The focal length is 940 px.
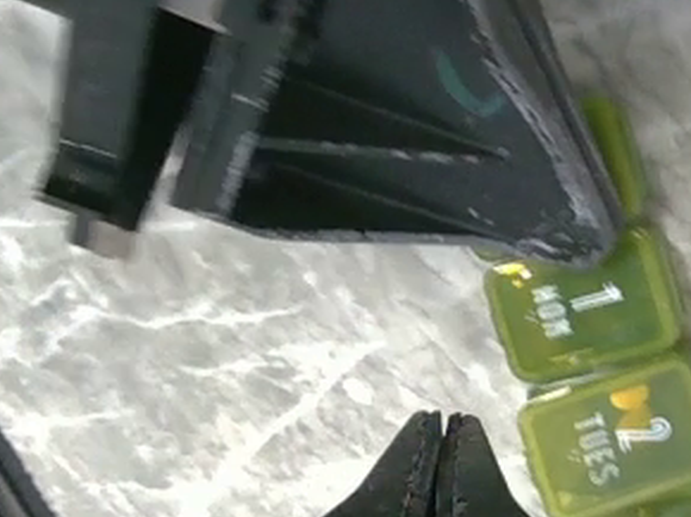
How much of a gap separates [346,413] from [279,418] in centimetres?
2.3

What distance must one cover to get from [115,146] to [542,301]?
104 millimetres

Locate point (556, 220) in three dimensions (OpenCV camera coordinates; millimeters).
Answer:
(41, -7, 180)

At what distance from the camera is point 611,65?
0.216m

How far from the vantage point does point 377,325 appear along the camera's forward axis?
0.848 ft

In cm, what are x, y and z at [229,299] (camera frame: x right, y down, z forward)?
(-3.3, 1.2, 28.2)

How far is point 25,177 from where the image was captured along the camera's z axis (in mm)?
314

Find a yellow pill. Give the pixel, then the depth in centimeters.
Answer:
(632, 401), 19.4 centimeters

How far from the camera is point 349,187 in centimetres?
18.0

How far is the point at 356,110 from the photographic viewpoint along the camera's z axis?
16.3 centimetres

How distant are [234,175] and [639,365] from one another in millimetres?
98

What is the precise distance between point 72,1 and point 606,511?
14.3cm

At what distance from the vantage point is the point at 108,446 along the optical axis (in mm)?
317

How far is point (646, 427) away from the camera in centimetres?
19.3

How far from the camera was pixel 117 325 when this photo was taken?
30.5cm

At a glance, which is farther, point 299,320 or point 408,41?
point 299,320

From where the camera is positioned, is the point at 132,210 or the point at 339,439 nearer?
the point at 132,210

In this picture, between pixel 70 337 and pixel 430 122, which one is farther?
pixel 70 337
